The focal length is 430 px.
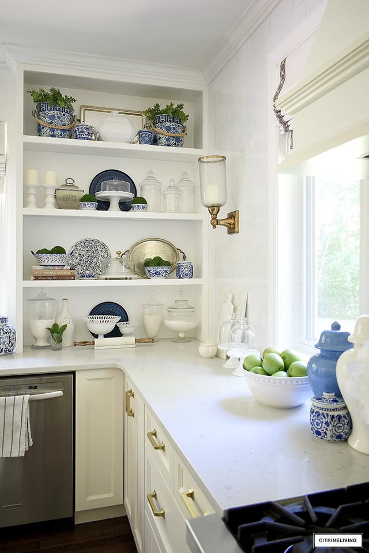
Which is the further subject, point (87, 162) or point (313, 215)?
point (87, 162)

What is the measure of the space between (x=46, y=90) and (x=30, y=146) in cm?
45

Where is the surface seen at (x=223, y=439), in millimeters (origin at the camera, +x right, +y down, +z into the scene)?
(119, 490, 1301)

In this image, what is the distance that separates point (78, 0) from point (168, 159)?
116 cm

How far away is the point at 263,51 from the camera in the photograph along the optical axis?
211cm

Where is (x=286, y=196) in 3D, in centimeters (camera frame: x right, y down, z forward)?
(48, -37, 200)

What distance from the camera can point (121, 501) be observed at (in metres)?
2.35

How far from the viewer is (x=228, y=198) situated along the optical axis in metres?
2.57

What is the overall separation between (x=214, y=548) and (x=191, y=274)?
217 centimetres

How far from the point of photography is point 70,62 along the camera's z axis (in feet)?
8.58

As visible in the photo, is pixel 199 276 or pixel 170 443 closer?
pixel 170 443

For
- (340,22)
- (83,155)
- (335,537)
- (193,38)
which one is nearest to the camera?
(335,537)

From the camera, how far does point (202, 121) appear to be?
2.92m

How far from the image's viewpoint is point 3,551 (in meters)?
2.12

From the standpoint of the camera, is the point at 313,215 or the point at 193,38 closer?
the point at 313,215

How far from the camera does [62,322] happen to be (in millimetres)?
2695

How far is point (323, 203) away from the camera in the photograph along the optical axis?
74.0 inches

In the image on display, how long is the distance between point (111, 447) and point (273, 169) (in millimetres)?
1675

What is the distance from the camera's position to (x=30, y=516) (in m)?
2.21

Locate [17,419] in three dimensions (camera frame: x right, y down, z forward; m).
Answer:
(-0.82, 0.71, 2.13)

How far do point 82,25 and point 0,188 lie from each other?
1.08 metres

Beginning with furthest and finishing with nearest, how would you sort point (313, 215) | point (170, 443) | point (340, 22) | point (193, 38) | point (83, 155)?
1. point (83, 155)
2. point (193, 38)
3. point (313, 215)
4. point (170, 443)
5. point (340, 22)

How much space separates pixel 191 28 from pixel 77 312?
184 cm
